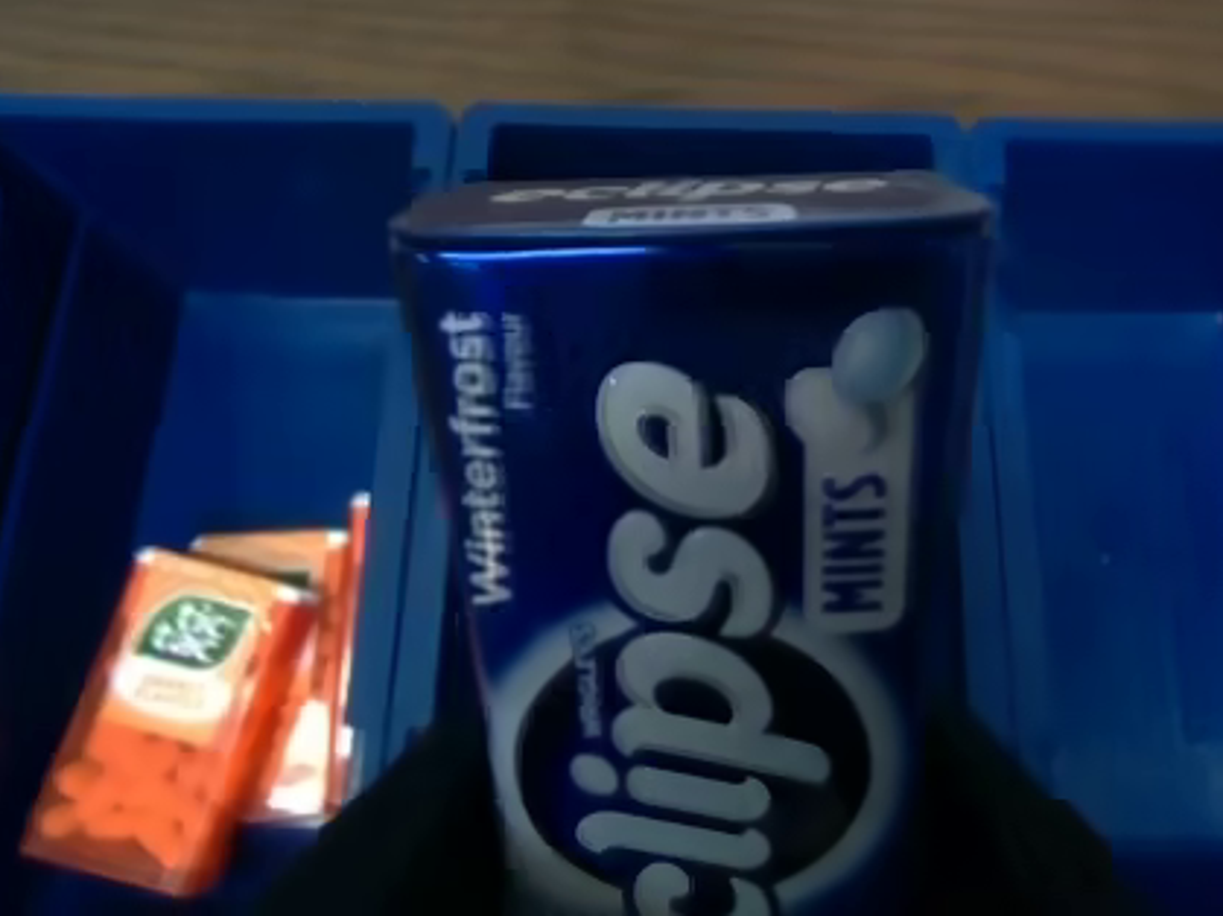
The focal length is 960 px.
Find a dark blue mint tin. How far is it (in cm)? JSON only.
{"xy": [693, 538], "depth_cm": 6.1}
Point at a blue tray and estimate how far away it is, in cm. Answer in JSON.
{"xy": [1206, 144], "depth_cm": 18.9}
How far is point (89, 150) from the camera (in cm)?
18.9
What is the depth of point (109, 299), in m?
0.213
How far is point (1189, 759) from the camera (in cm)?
22.1
